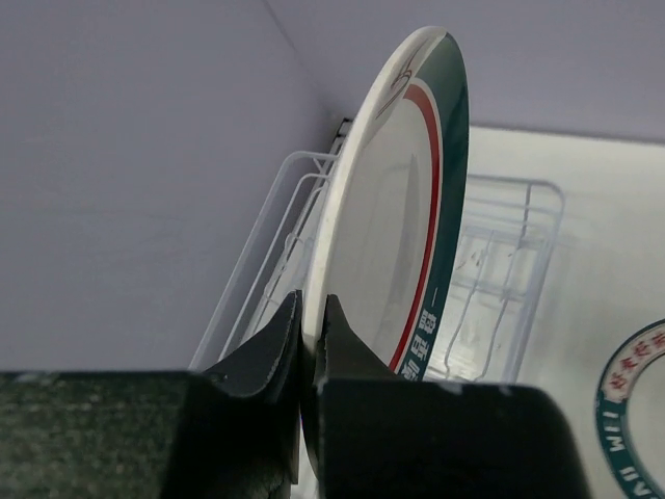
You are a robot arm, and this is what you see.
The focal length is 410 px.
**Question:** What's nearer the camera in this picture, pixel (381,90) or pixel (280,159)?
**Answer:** pixel (381,90)

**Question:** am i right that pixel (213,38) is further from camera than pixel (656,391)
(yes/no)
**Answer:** Yes.

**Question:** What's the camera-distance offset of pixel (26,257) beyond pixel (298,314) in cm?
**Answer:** 23.5

